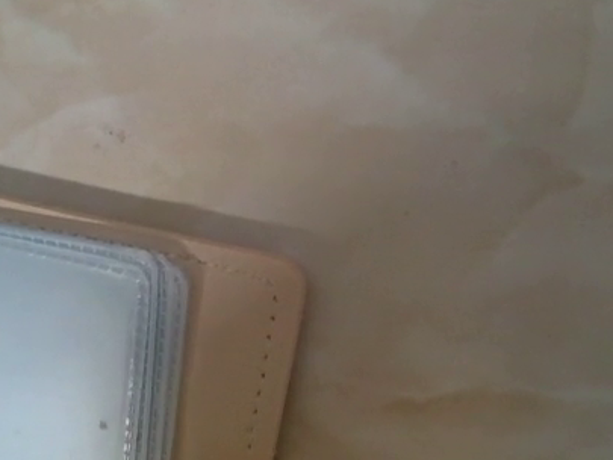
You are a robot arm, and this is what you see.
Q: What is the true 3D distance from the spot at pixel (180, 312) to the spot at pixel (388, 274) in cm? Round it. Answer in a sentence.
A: The distance from the spot at pixel (180, 312) to the spot at pixel (388, 274) is 3 cm.
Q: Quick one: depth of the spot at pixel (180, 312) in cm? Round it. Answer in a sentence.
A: The distance from the camera to the spot at pixel (180, 312) comes out to 9 cm.
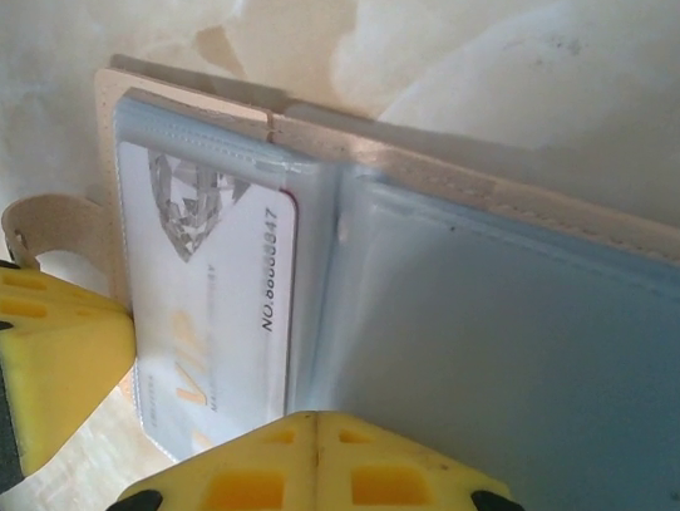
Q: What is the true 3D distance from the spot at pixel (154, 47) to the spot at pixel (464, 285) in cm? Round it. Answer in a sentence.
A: The distance from the spot at pixel (154, 47) to the spot at pixel (464, 285) is 9 cm.
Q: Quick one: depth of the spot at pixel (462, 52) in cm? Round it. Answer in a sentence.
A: The distance from the camera to the spot at pixel (462, 52) comes out to 7 cm.
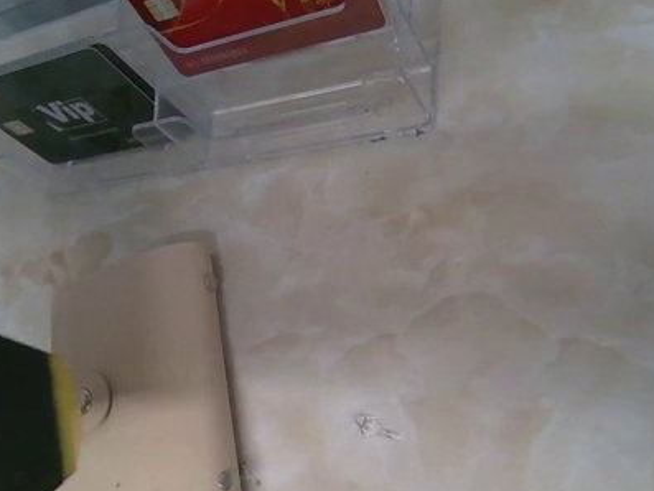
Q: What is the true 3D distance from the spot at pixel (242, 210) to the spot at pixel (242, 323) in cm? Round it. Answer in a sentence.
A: The distance from the spot at pixel (242, 210) to the spot at pixel (242, 323) is 4 cm.
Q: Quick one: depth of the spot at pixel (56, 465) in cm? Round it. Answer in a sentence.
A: The distance from the camera to the spot at pixel (56, 465) comes out to 17 cm.
